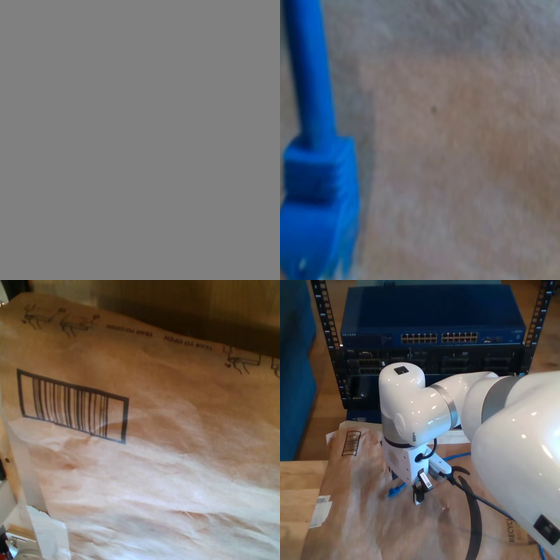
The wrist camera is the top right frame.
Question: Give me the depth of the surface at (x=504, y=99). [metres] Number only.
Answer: 0.11

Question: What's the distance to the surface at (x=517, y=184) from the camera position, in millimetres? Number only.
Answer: 117

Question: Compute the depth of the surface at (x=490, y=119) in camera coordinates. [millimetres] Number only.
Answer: 112

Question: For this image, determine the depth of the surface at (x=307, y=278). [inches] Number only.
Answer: 4

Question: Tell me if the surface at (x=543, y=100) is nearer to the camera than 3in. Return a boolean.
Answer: False

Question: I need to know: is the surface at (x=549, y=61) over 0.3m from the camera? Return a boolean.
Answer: False

